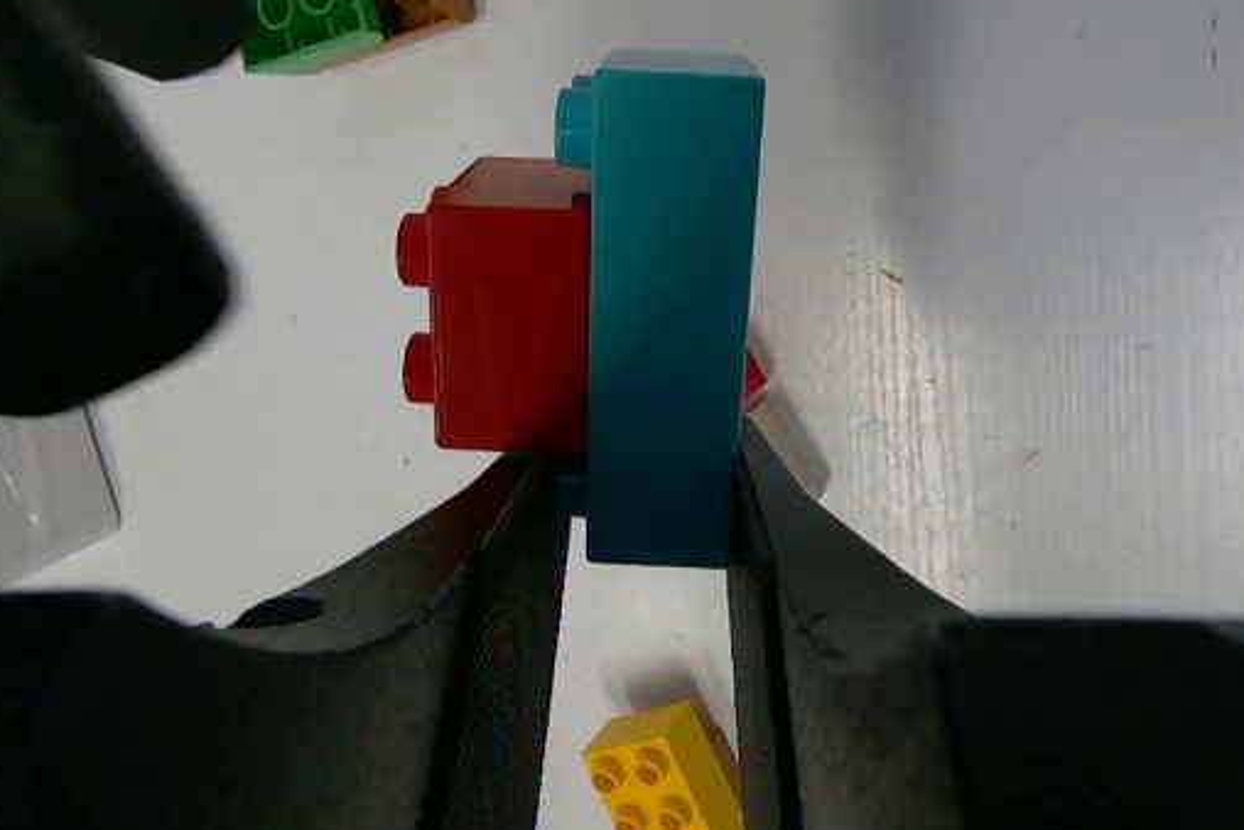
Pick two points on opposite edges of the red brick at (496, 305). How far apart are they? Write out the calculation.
True size ~ 1.9 cm
Opposite edges: (430, 305), (587, 305)
Size in the image = 587 - 430 = 157 px
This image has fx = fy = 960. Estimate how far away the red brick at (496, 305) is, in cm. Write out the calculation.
Distance = focal length * true size / size in the image = 960 * 1.9 / 157 = 11.6 cm
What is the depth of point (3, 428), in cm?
36.0
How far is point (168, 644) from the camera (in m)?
0.039
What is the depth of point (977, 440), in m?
0.251
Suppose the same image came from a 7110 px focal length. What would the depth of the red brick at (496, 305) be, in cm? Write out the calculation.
Distance = focal length * true size / size in the image = 7110 * 1.9 / 157 = 86.0 cm
